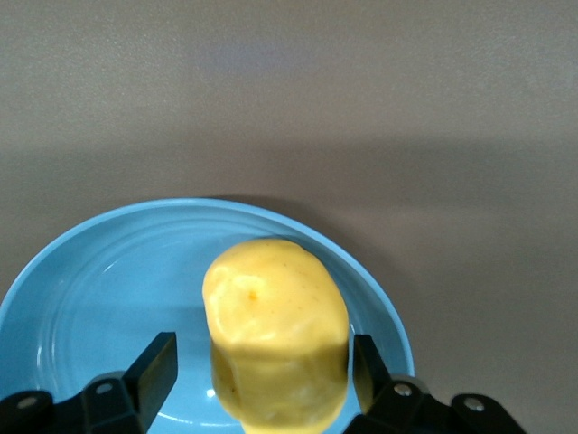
**What's the depth of the surface at (x=480, y=276) in this frame? A rough figure will do. Don't use digits.**
seventeen centimetres

**I need to know if the surface at (x=245, y=256) is closer than 20 centimetres to the camera. Write 1 for yes and 0 for no.**
1

**Camera-to-surface at (x=544, y=64) range? A rough figure will do. Don't use digits.**
fifteen centimetres

